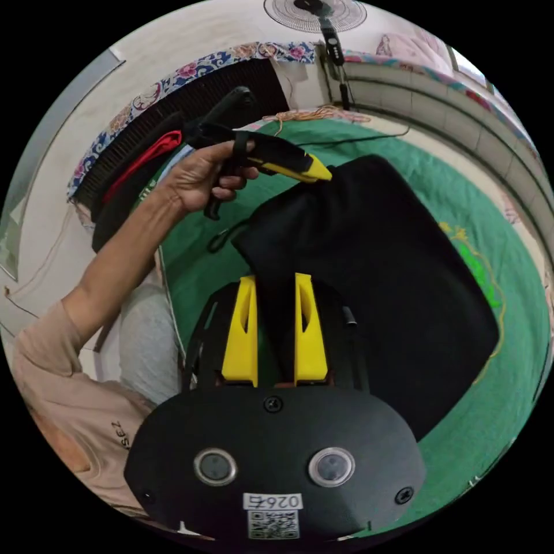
quick check: pixel 142,324 or pixel 179,263 closer to cam?
Answer: Of the two, pixel 142,324 and pixel 179,263, the one nearest the camera is pixel 142,324.
the depth at pixel 164,335?
Answer: Pixel 164,335 appears at a camera distance of 0.322 m.
Looking at this photo, what's the depth of pixel 173,299?
Answer: The z-distance from the camera to pixel 173,299 is 0.354 m.
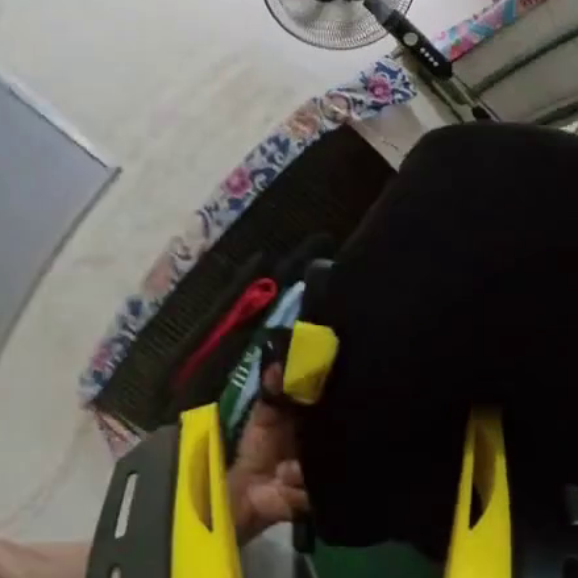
the depth at pixel 285,238?
Answer: Pixel 285,238 appears at a camera distance of 1.520 m.
Looking at this photo, what's the depth of pixel 252,90?
Answer: The z-distance from the camera to pixel 252,90 is 1.628 m.
